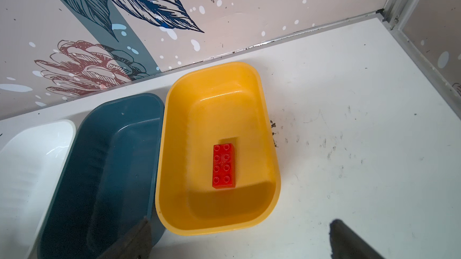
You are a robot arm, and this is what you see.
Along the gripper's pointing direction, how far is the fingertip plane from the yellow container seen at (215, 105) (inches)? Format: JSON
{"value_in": 10.8}

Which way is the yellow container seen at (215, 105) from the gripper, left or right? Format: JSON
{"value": "left"}

